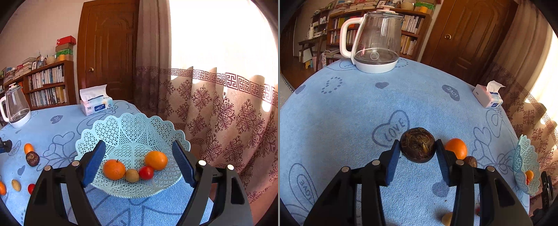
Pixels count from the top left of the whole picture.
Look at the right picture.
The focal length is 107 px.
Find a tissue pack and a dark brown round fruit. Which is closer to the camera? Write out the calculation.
Tissue pack: pixel (488, 96), depth ~ 31.9 cm
Dark brown round fruit: pixel (417, 145), depth ~ 10.5 cm
Depths: 10.5 < 31.9
Closer to the camera: dark brown round fruit
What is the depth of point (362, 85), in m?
0.219
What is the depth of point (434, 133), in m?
0.200
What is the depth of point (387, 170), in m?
0.067
